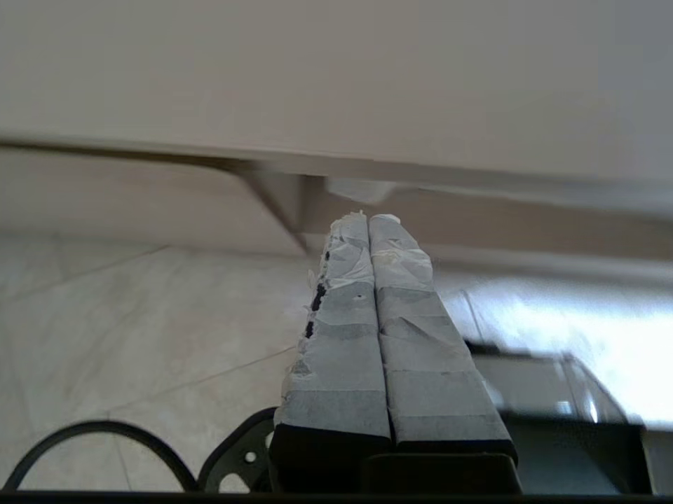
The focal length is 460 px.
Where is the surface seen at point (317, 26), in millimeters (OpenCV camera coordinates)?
(-8, -92, 185)

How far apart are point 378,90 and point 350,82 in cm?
1.3

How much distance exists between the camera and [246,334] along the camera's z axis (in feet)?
2.785

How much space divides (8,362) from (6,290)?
14.5 cm

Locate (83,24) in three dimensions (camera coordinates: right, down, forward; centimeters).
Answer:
(-10.5, -9.4, 18.6)

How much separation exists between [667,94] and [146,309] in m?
0.854

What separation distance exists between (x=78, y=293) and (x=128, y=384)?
0.682 feet

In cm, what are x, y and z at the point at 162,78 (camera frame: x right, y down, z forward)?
(-7.2, -7.2, 18.7)

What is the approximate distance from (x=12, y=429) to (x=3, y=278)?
0.957ft

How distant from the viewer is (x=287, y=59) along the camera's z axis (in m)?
0.186

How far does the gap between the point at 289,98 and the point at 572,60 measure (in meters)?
0.116

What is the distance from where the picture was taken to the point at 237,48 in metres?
0.185

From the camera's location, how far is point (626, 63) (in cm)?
18.6

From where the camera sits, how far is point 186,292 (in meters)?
0.866

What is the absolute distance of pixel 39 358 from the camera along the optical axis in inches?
32.76

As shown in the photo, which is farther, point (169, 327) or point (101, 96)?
point (169, 327)

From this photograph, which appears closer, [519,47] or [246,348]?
[519,47]

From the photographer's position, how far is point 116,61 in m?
0.188

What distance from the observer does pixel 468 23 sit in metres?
0.185

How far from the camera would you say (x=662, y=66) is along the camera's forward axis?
7.33 inches
